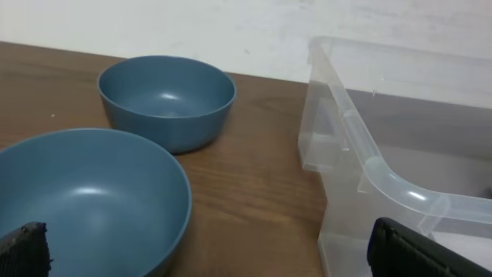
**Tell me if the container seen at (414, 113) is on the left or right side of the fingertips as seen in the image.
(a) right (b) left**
a

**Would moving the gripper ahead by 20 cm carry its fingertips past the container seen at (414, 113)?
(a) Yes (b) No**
b

